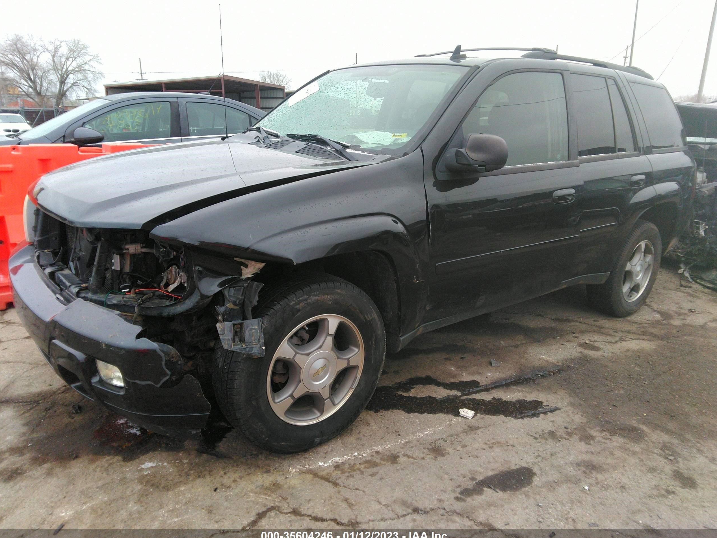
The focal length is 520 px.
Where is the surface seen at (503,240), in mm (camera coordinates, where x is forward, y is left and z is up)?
(2989, -833, 162)

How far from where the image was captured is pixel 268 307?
2.16m

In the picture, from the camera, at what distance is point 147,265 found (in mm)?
2269

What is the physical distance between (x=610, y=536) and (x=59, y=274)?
2.68 m

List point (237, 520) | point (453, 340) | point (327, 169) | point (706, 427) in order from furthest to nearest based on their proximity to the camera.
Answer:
point (453, 340), point (706, 427), point (327, 169), point (237, 520)

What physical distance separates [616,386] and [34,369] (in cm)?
359

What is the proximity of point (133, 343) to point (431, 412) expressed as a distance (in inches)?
63.9

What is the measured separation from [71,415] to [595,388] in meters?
3.01

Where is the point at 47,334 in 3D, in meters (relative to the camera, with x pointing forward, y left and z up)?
(2.18, 1.30, -0.27)

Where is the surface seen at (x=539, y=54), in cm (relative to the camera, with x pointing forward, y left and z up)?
(356, -124, 147)

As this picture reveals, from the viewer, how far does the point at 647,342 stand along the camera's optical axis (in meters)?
4.01

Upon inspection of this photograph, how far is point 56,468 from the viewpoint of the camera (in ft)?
7.54

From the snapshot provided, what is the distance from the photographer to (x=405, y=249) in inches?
99.3

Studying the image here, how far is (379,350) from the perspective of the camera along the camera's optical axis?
101 inches

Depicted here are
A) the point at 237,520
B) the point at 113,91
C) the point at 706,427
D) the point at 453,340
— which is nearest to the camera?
the point at 237,520

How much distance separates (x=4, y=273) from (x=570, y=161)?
14.0 ft

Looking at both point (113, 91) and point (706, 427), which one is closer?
point (706, 427)

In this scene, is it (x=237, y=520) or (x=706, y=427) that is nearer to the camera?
(x=237, y=520)

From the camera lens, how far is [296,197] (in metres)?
2.17

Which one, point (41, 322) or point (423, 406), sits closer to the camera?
point (41, 322)

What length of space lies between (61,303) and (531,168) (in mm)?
2589

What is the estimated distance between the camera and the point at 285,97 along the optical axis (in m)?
3.86

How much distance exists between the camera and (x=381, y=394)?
303cm
